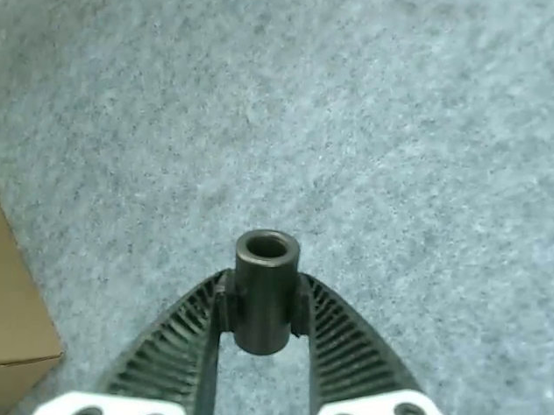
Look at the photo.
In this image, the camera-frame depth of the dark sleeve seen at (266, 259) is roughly 10.7cm.
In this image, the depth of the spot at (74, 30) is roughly 26.9cm.
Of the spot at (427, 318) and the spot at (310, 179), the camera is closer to the spot at (427, 318).
